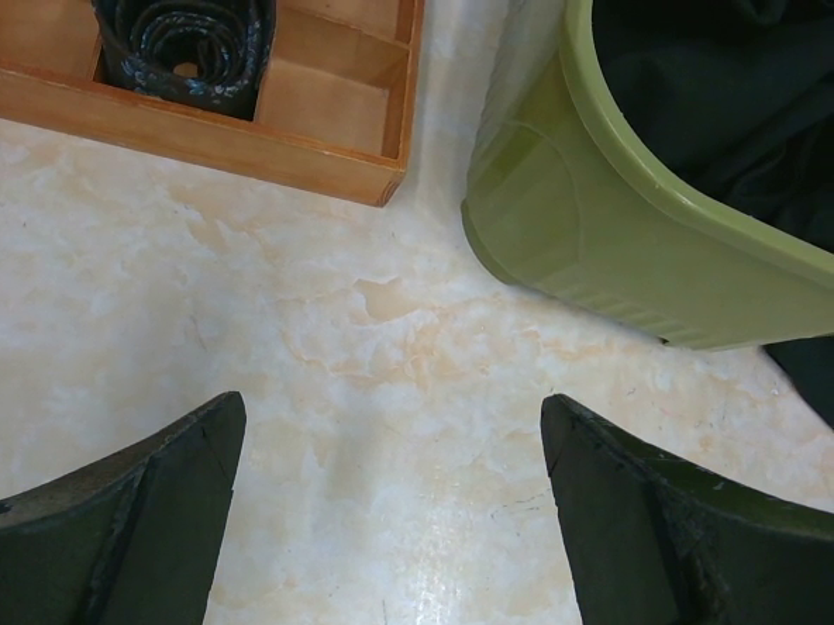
On the horizontal axis of the image, the olive-green container located at (575,214) is positioned relative to the gripper on the right.
The photo shows the olive-green container located at (575,214), relative to the wooden tray located at (341,161), on the right.
